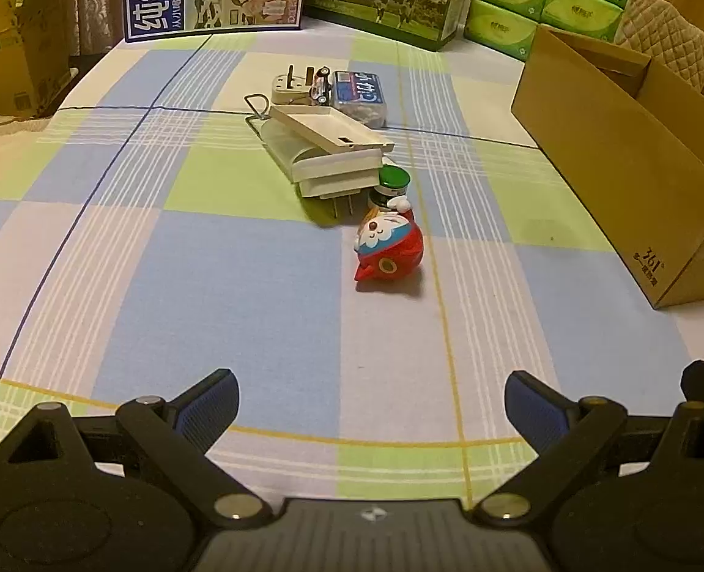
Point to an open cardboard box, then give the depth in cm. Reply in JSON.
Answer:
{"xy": [660, 183], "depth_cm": 31.1}

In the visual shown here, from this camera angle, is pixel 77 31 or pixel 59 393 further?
pixel 77 31

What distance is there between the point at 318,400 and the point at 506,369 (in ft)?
0.408

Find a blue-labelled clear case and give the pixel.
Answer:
[360,94]

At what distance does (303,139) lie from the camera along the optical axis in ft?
1.236

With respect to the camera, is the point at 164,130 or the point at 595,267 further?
the point at 164,130

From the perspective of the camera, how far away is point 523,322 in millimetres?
314

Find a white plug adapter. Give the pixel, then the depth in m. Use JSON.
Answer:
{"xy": [296, 88], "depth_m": 0.468}

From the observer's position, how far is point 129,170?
374 millimetres

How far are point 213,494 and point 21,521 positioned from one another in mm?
32

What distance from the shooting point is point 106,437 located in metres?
0.084

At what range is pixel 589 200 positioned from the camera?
0.413 meters

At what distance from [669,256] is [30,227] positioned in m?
0.535

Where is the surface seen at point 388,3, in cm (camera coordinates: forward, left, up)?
(62.0, -5.3, 44.4)

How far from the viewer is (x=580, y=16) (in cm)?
57.5

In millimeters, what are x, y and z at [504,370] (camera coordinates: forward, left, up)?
(285, -100, -56)

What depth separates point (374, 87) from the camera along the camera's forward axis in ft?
1.533

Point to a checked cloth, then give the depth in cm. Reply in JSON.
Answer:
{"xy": [201, 274], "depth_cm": 30.6}

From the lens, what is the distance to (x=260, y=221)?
1.149 feet

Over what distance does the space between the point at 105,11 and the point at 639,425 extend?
1.969 meters

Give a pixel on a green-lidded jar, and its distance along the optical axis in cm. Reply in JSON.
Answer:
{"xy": [392, 189], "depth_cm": 35.2}

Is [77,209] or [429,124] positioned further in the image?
[429,124]
